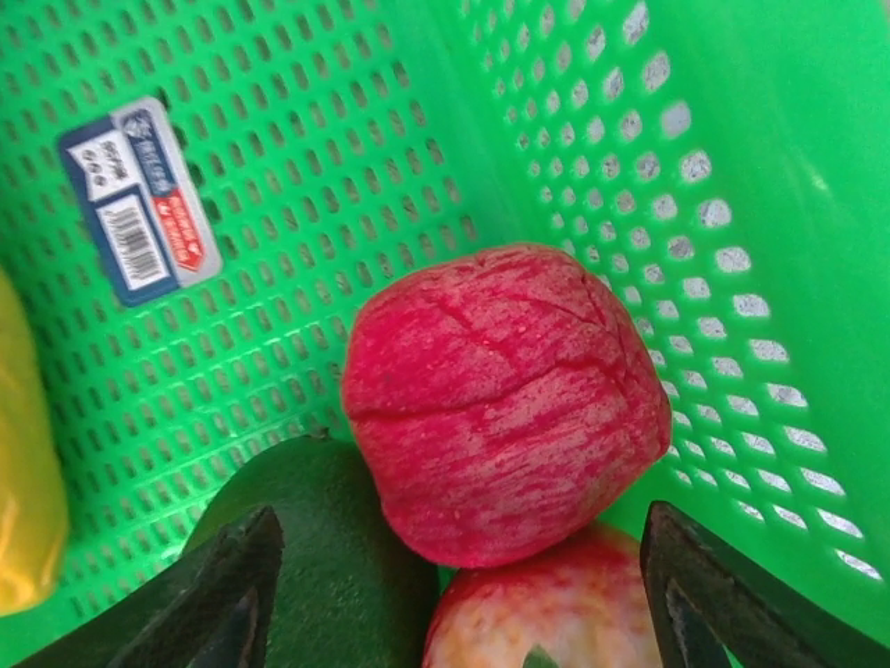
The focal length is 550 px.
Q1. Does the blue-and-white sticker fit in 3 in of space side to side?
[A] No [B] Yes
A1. [B] Yes

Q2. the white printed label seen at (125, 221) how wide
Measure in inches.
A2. 0.5 in

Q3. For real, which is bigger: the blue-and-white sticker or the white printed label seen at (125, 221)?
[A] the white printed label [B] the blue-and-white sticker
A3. [B] the blue-and-white sticker

